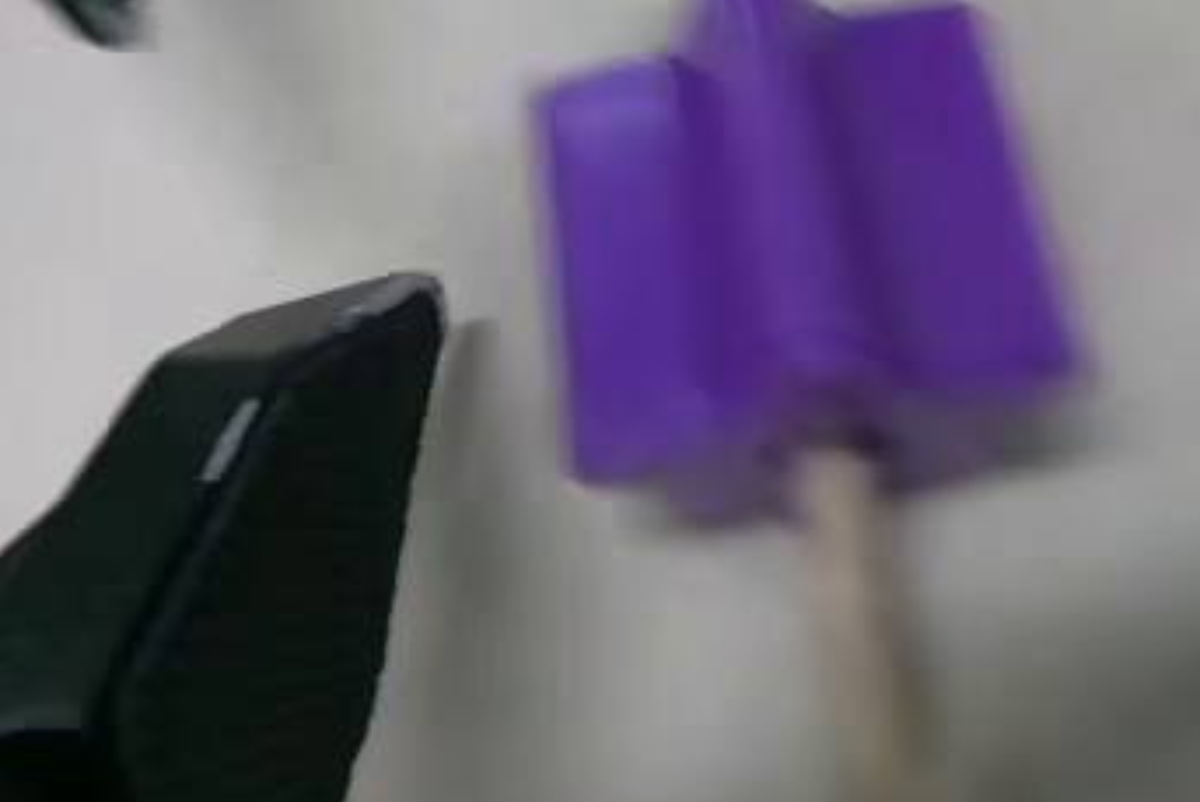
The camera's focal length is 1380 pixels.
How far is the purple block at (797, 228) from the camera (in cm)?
9.2
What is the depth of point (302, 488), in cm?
7.4
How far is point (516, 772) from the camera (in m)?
0.093
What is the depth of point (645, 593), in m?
0.099
